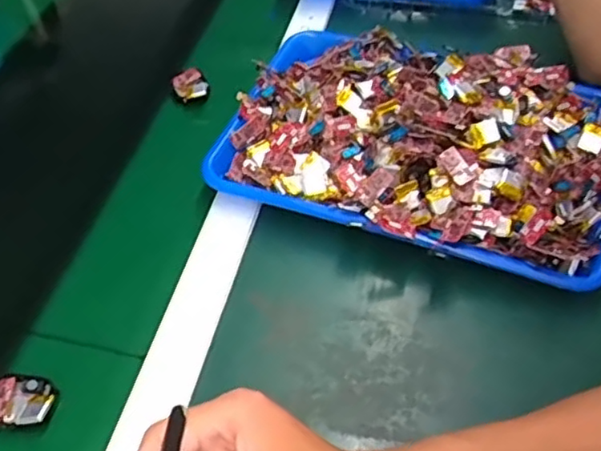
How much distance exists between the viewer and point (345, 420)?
0.42m

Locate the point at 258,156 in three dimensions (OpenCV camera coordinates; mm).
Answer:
(-36, -59, 543)

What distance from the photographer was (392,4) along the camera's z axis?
741 millimetres

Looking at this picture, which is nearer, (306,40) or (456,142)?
(456,142)

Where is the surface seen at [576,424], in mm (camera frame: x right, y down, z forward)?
(155, 112, 353)

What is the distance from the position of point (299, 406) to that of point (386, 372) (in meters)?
0.07

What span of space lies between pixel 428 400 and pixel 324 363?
0.08 meters

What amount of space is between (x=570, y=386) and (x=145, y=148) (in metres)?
0.41

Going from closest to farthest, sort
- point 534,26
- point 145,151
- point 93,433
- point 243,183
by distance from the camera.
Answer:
point 93,433 → point 243,183 → point 145,151 → point 534,26

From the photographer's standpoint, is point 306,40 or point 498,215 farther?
point 306,40

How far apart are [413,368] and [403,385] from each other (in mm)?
15

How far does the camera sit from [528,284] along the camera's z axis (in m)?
0.47

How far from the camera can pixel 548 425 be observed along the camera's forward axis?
1.156 ft

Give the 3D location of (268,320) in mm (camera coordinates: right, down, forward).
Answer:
(-24, 71, 466)

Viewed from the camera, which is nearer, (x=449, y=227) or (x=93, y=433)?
(x=93, y=433)

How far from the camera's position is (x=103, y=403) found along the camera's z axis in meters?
0.43

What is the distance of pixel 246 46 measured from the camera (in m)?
0.71

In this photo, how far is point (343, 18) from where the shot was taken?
2.581 feet

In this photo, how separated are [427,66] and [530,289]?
0.23m

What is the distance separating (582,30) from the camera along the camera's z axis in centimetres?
66.6

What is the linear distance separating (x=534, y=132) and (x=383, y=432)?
0.866 feet

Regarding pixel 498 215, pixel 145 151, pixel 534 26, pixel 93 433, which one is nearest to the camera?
pixel 93 433

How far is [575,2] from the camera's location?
63.7cm
